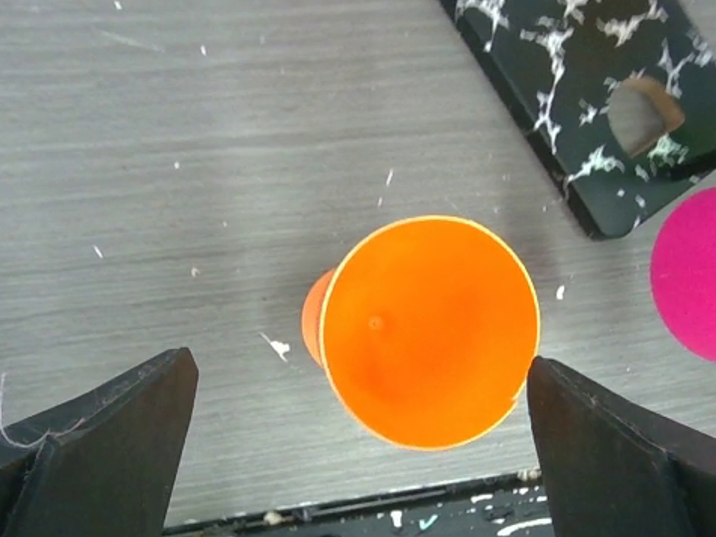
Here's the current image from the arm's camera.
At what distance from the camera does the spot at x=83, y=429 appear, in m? 0.092 m
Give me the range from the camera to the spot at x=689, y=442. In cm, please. 8.7 cm
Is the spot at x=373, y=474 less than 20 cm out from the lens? No
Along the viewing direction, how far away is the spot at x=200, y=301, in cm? 35.9 cm
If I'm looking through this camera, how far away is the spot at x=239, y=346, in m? 0.361 m
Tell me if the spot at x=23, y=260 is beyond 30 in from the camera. No
